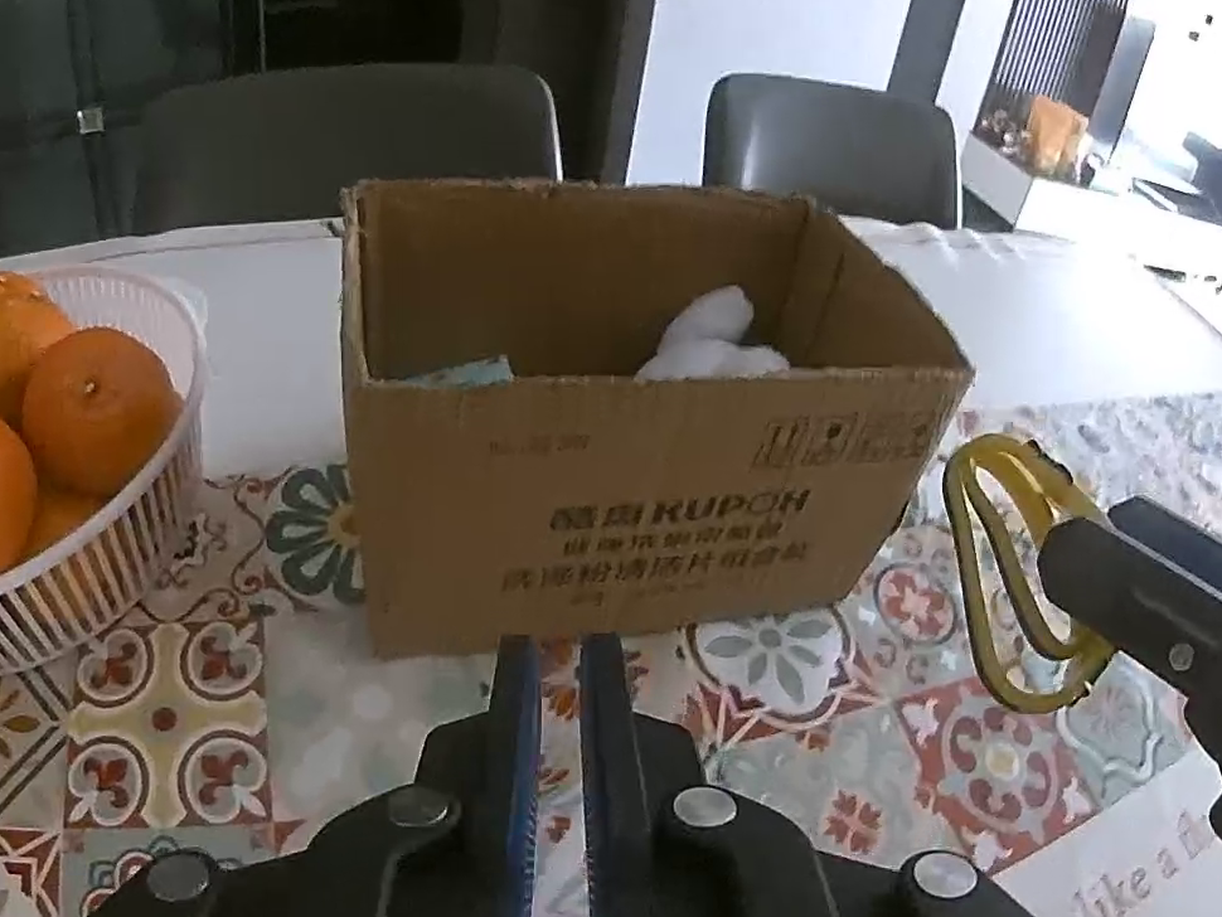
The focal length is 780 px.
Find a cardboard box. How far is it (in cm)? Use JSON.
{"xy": [580, 495], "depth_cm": 26.5}
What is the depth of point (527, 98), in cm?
61.1
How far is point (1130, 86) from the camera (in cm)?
233.6
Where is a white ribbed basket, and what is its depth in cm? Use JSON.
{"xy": [5, 626], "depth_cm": 25.5}
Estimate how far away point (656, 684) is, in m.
0.328
